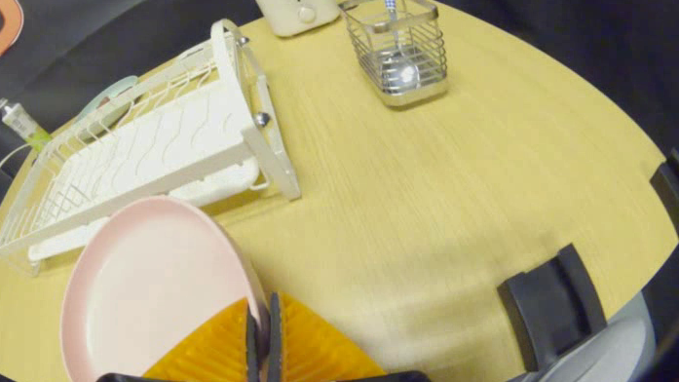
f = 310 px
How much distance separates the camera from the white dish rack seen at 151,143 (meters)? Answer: 0.375 meters
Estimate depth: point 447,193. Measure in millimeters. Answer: 234 millimeters
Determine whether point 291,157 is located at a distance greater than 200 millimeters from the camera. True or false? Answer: True
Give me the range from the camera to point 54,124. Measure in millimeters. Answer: 659 millimeters
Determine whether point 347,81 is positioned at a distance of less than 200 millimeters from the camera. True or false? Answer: False
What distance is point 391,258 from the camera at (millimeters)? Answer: 204 millimeters
